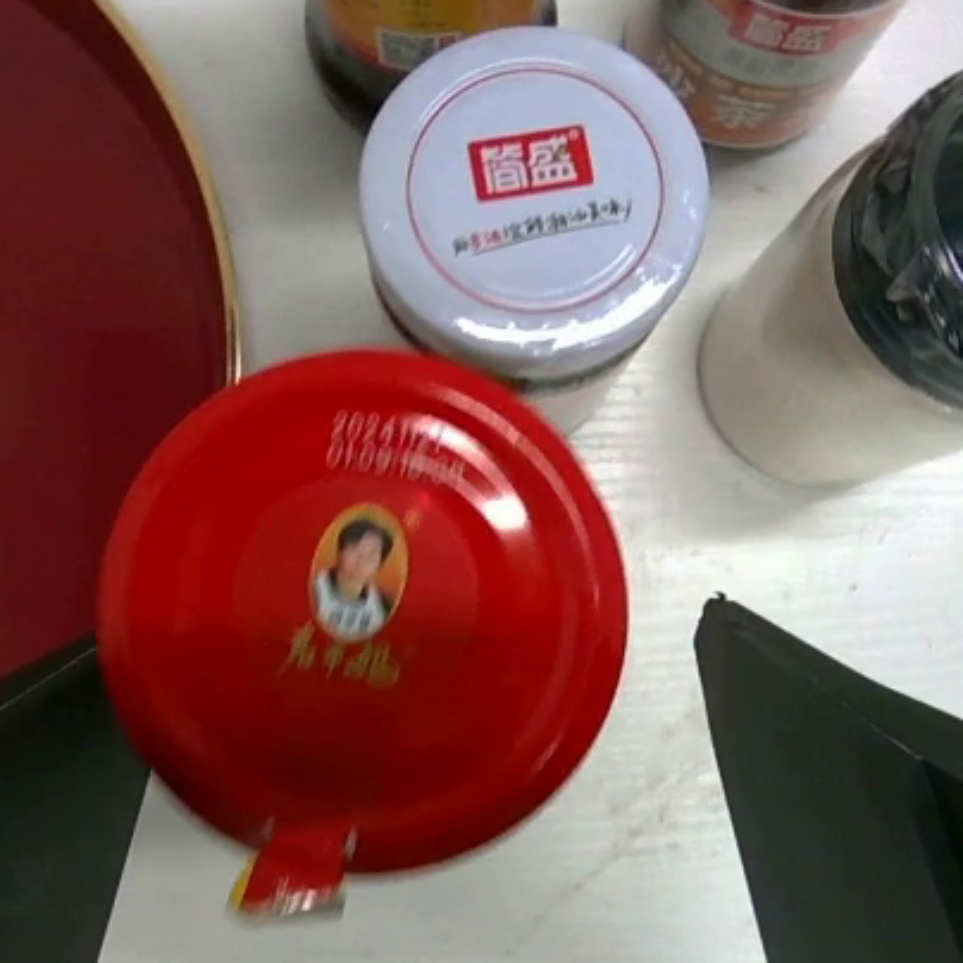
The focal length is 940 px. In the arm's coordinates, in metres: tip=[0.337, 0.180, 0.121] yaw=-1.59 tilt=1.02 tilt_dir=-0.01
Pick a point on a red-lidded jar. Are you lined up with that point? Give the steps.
Red-lidded jar: pixel (363, 611)
Spot straight below the gripper: (430, 630)
Offset right in the image: about -0.006 m
Offset up in the image: about 0.002 m
Image right, in the arm's axes = (cos(yaw), sin(yaw)) = (cos(-1.59), sin(-1.59)) = (-0.019, -1.000)
Image up, in the arm's axes = (-sin(yaw), cos(yaw)) = (1.000, -0.019)
Move = offset right * image right + offset up * image up = -0.006 * (-0.019, -1.000) + 0.002 * (1.000, -0.019) = (0.002, 0.006) m
Target = tip + move = (0.337, 0.180) + (0.002, 0.006) = (0.339, 0.186) m
Distance to move = sqrt(0.002^2 + 0.006^2) = 0.006 m
Lined up (within 0.02 m)? 0.006 < 0.02, so yes
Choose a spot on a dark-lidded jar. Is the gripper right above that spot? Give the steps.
Dark-lidded jar: pixel (780, 10)
Spot straight below the gripper: (430, 630)
Offset right in the image: about 0.074 m
Offset up in the image: about 0.130 m
Image right, in the arm's axes = (cos(yaw), sin(yaw)) = (cos(-1.59), sin(-1.59)) = (-0.019, -1.000)
Image up, in the arm's axes = (-sin(yaw), cos(yaw)) = (1.000, -0.019)
Move = offset right * image right + offset up * image up = 0.074 * (-0.019, -1.000) + 0.130 * (1.000, -0.019) = (0.129, -0.076) m
Target = tip + move = (0.337, 0.180) + (0.129, -0.076) = (0.466, 0.104) m
Distance to move = sqrt(0.129^2 + (-0.076)^2) = 0.150 m
Lined up (within 0.02 m)? 0.150 >= 0.02, so no
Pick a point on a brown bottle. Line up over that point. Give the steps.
Brown bottle: pixel (420, 3)
Spot straight below the gripper: (430, 630)
Offset right in the image: about -0.002 m
Offset up in the image: about 0.129 m
Image right, in the arm's axes = (cos(yaw), sin(yaw)) = (cos(-1.59), sin(-1.59)) = (-0.019, -1.000)
Image up, in the arm's axes = (-sin(yaw), cos(yaw)) = (1.000, -0.019)
Move = offset right * image right + offset up * image up = -0.002 * (-0.019, -1.000) + 0.129 * (1.000, -0.019) = (0.129, 0.000) m
Target = tip + move = (0.337, 0.180) + (0.129, 0.000) = (0.466, 0.180) m
Distance to move = sqrt(0.129^2 + 0.000^2) = 0.129 m
Lined up before the move (within 0.02 m)? 0.129 >= 0.02, so no
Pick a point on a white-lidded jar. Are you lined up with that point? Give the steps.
White-lidded jar: pixel (535, 196)
Spot straight below the gripper: (430, 630)
Offset right in the image: about 0.019 m
Offset up in the image: about 0.074 m
Image right, in the arm's axes = (cos(yaw), sin(yaw)) = (cos(-1.59), sin(-1.59)) = (-0.019, -1.000)
Image up, in the arm's axes = (-sin(yaw), cos(yaw)) = (1.000, -0.019)
Move = offset right * image right + offset up * image up = 0.019 * (-0.019, -1.000) + 0.074 * (1.000, -0.019) = (0.074, -0.020) m
Target = tip + move = (0.337, 0.180) + (0.074, -0.020) = (0.411, 0.160) m
Distance to move = sqrt(0.074^2 + (-0.020)^2) = 0.077 m
Lined up (within 0.02 m)? 0.077 >= 0.02, so no
